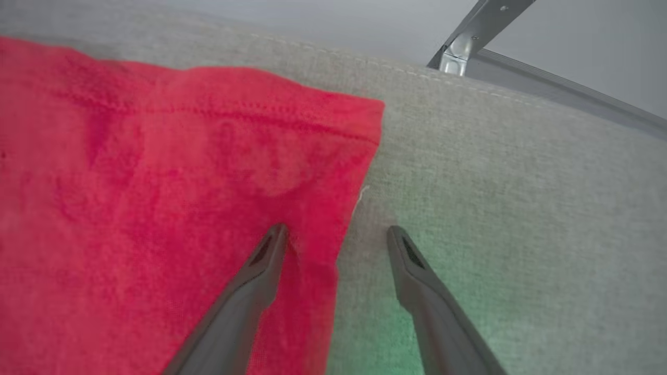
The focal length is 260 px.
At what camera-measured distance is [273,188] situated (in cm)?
11.0

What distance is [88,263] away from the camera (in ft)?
0.318

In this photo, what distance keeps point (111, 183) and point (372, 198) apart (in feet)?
0.357

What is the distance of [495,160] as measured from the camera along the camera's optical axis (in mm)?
132

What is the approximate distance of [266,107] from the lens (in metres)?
0.103

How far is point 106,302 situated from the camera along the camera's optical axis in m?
0.097

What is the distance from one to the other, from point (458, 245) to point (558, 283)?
0.058 meters

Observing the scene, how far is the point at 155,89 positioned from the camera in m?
0.107

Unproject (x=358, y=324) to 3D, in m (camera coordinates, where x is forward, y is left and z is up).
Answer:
(0.110, -0.011, -0.059)

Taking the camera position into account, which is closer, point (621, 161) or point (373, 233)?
point (373, 233)

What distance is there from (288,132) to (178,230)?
0.061m

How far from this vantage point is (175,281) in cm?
10.1

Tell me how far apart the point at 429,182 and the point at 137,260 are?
0.133m

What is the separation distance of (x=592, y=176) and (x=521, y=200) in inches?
1.95

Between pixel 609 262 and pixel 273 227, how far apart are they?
0.181 m

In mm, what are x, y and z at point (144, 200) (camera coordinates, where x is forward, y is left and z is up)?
(103, 76, -6)

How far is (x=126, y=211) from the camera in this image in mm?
102

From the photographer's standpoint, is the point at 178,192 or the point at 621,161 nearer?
the point at 178,192

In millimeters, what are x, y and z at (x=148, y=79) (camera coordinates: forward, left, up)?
(107, 78, 45)

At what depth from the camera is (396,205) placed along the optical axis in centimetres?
12.3
